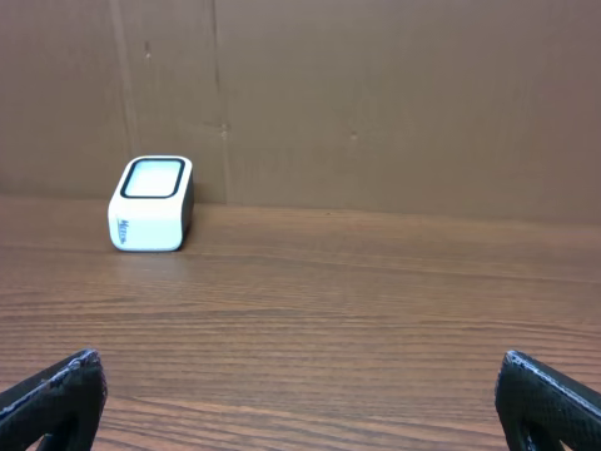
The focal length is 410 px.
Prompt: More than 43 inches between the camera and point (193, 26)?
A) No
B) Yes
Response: A

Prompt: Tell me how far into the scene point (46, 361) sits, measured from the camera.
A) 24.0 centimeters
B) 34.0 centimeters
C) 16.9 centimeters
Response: B

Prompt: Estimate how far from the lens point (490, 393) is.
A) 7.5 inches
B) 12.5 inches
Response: B

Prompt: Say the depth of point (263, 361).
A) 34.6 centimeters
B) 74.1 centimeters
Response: A

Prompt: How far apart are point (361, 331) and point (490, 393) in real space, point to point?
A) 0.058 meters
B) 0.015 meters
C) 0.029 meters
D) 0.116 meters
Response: D

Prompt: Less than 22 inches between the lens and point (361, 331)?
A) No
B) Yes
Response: B

